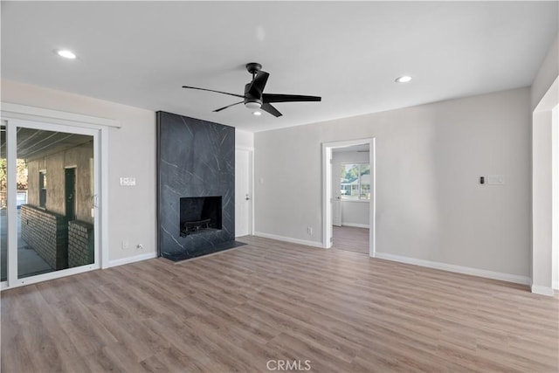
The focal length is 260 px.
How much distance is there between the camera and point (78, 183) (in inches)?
150

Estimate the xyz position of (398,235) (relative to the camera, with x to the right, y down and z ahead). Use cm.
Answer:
(194, 80, 432)

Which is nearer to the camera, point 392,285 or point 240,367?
point 240,367

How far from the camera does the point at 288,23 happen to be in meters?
2.00

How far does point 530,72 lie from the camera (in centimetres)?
286

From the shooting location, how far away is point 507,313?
262 centimetres

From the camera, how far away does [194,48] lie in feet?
7.79

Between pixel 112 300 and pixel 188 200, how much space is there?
2.60 meters

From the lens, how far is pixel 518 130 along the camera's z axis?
3.37 meters

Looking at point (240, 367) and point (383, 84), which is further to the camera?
point (383, 84)

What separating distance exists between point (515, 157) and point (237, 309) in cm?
389

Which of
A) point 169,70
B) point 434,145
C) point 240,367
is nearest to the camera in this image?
point 240,367

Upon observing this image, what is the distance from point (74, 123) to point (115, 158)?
68cm

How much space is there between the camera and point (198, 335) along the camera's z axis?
7.38 ft

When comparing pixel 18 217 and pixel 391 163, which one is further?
pixel 391 163

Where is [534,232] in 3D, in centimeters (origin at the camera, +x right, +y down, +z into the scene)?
(301, 55, 313)

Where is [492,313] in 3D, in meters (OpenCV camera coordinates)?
(2.10, 1.25, 2.62)

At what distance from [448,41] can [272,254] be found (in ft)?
12.5

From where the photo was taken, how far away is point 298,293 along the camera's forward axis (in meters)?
3.08

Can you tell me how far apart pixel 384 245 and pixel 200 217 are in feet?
11.9

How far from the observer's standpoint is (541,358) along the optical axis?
1.95m

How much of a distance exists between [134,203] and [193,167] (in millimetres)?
1183

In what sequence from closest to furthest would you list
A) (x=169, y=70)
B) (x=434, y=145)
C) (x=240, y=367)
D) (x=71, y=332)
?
(x=240, y=367)
(x=71, y=332)
(x=169, y=70)
(x=434, y=145)
